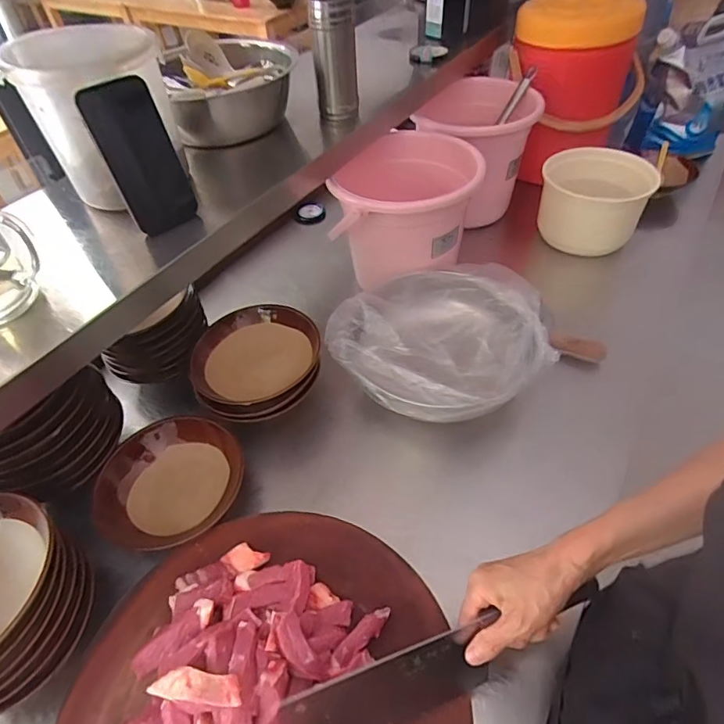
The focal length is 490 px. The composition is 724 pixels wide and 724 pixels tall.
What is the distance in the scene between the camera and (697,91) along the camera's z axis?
1171mm

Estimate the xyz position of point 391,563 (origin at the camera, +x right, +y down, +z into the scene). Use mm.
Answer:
(33, 224, 543)

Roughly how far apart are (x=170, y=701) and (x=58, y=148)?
0.586 m

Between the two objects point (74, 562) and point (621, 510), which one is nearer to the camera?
point (621, 510)

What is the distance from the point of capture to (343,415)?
0.758 metres

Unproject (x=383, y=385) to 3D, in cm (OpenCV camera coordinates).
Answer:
(2.9, 3.2, 65.3)

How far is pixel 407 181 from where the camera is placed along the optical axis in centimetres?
91.6

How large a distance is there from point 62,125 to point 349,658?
630mm

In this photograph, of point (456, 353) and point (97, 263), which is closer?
point (456, 353)

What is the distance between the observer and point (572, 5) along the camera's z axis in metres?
1.032

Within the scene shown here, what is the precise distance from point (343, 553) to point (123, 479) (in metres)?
0.291

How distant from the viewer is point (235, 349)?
0.723m

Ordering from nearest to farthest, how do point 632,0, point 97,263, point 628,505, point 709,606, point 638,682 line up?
point 709,606, point 638,682, point 628,505, point 97,263, point 632,0

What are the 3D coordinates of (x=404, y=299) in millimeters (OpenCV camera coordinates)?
(72, -107, 827)

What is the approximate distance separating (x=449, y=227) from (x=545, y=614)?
56.8cm

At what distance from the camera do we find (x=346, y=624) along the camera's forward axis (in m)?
0.496

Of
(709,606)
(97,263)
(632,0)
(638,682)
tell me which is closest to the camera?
(709,606)

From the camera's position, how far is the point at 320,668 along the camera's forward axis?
45.5 centimetres

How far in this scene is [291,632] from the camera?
45.7cm

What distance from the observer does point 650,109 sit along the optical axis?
124.3 centimetres

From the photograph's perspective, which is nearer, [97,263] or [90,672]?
[90,672]

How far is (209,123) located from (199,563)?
580 mm

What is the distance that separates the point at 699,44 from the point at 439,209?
941 mm
